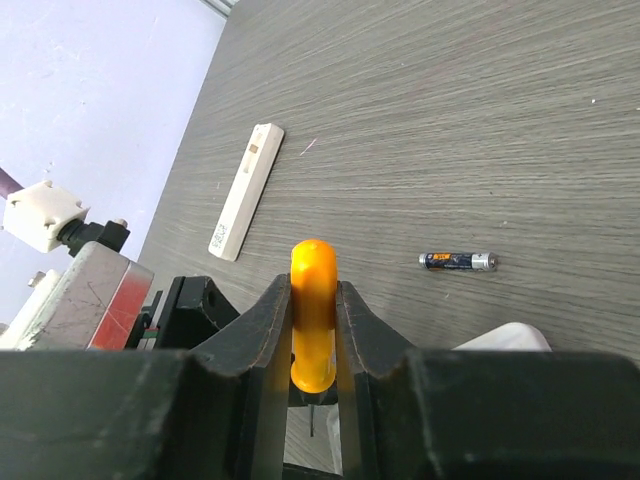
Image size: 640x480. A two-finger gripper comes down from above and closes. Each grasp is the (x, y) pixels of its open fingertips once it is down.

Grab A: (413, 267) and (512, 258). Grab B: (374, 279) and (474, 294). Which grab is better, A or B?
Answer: A

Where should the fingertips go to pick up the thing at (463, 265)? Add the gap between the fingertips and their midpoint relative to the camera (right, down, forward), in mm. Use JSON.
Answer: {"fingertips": [[403, 257], [530, 270]], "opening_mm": 77, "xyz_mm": [75, 13, 214]}

